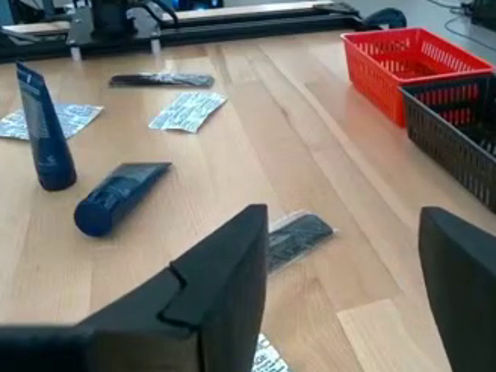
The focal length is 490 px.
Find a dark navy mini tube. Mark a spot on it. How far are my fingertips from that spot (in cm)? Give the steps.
Where the fingertips would meet: at (350, 226), depth ~ 10.9 cm
Dark navy mini tube: at (49, 141), depth ~ 38.4 cm
Forward = object depth - fingertip depth = 38.4 - 10.9 = 27.5 cm
Right of the fingertips ~ -21.0 cm
Down from the fingertips ~ -2.0 cm
Distance = sqrt(forward**2 + right**2 + down**2) = sqrt(27.5**2 + (-21.0)**2 + (-2.0)**2) = 34.7 cm
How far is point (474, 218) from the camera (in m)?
0.374
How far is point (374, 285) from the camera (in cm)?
31.5
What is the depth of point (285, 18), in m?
0.801
